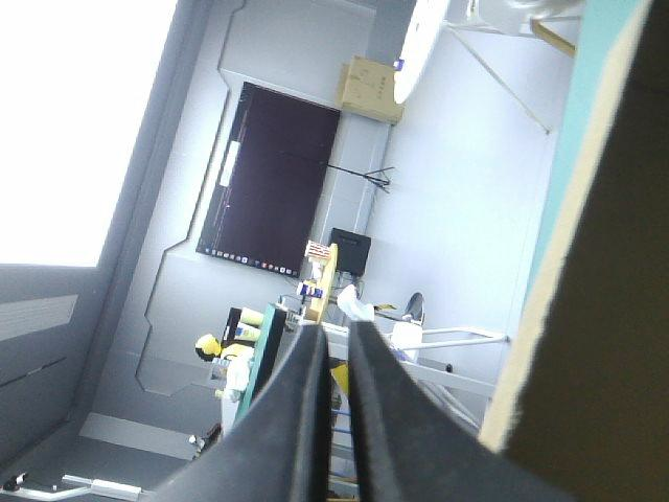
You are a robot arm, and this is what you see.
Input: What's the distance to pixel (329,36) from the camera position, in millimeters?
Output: The depth is 5029 mm.
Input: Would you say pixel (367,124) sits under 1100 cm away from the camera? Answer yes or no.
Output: Yes
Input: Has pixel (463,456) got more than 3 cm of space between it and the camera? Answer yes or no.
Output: Yes
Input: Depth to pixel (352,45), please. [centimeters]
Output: Pixel (352,45) sits about 503.8 cm away.
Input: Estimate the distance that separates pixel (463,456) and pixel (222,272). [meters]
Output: Best guess: 4.518 m.
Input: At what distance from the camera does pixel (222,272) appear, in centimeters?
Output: Close to 446.6 cm.
